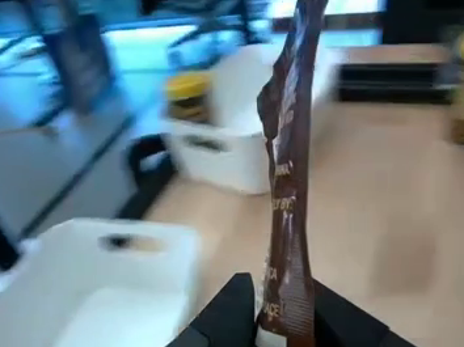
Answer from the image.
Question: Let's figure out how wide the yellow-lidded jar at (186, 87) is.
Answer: Measured across, the yellow-lidded jar at (186, 87) comes to 41 millimetres.

